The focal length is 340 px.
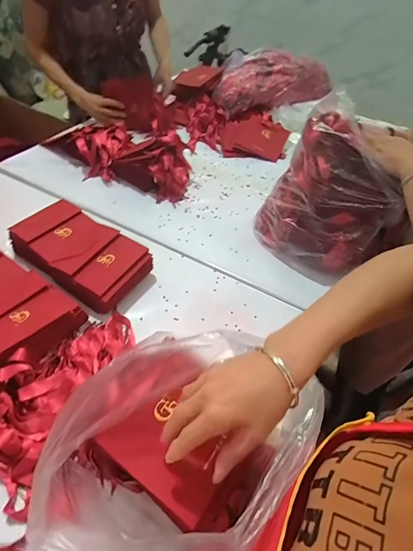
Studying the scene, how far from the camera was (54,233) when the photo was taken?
28.09 inches

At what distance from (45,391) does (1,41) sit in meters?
1.633

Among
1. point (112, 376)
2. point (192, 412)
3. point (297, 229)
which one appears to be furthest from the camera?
point (297, 229)

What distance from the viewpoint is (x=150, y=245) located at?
804mm

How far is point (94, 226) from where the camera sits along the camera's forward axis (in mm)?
737

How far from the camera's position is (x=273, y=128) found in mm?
1114

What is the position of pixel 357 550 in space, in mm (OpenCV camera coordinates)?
(81, 148, 183)

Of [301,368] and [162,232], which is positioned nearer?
[301,368]

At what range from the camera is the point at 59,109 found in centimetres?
174.8

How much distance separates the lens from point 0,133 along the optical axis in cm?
138.3

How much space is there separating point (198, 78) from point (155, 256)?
2.546ft

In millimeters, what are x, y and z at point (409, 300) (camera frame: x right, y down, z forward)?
(196, 24, 330)

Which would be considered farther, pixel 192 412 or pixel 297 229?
pixel 297 229

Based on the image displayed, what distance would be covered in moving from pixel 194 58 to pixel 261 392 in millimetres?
2710

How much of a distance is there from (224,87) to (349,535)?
4.153 feet

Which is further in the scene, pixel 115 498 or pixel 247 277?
pixel 247 277

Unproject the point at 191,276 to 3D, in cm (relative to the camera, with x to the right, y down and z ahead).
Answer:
(-3.2, 0.3, 74.0)

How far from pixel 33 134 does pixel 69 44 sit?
1.379ft

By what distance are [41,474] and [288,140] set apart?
1105mm

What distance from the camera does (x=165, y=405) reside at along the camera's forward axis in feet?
1.267

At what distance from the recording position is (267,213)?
2.545ft

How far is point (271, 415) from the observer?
282mm

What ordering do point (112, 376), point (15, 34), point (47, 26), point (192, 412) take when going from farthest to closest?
point (15, 34), point (47, 26), point (112, 376), point (192, 412)
